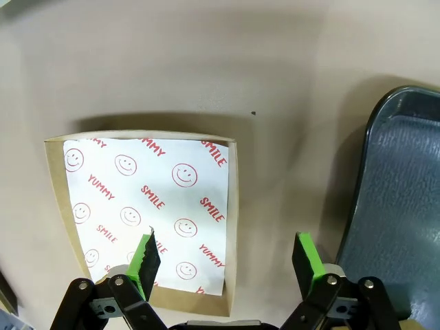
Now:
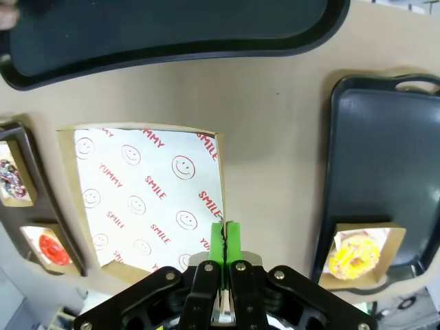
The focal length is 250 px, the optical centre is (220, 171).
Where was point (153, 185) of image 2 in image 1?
moved
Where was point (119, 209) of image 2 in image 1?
moved
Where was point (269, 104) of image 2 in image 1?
[236, 133]
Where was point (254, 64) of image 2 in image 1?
[210, 49]
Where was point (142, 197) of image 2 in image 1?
moved
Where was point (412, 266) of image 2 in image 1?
out of view
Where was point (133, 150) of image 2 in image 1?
moved
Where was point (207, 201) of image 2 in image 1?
moved
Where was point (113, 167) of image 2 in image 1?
moved
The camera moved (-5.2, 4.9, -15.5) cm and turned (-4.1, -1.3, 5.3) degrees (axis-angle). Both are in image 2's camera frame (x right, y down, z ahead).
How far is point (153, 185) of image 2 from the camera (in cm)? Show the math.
In image 1: it moved, so can't triangulate
Depth ≈ 15.0 cm
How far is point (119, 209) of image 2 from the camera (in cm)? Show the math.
In image 1: it moved, so can't triangulate
Depth ≈ 16.4 cm
